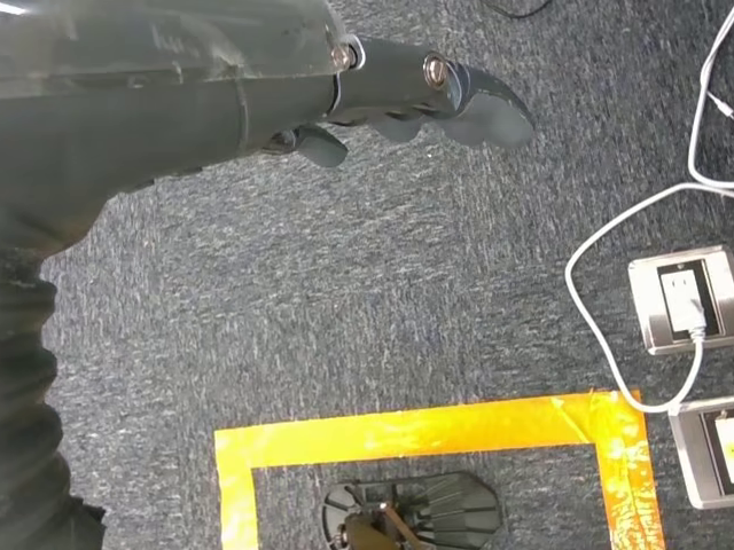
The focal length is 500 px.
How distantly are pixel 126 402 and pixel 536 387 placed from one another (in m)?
0.649

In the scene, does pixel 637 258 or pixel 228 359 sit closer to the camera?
pixel 637 258

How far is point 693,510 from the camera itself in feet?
1.710

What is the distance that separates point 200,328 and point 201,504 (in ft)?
0.871

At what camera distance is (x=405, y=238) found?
0.682 m

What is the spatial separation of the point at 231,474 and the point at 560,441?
1.562 feet

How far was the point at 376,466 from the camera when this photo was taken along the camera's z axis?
0.666 m

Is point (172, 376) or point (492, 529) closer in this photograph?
point (492, 529)

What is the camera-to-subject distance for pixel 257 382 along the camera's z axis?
29.55 inches

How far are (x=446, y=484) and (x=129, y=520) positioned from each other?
0.534 metres

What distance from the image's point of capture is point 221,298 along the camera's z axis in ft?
2.588

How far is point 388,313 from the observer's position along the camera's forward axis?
0.681 metres

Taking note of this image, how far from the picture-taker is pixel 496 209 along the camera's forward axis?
63.8 cm

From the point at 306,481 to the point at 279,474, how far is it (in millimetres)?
44

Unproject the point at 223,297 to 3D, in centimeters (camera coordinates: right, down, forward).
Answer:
(-22.1, 3.4, 78.8)

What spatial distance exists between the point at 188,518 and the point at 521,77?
805 millimetres

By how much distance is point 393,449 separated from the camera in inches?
25.95

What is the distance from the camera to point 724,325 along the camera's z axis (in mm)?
528

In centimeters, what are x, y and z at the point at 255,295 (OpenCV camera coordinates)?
(-16.7, 3.0, 76.7)

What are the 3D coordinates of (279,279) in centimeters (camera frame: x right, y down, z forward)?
(-12.9, 0.6, 75.3)
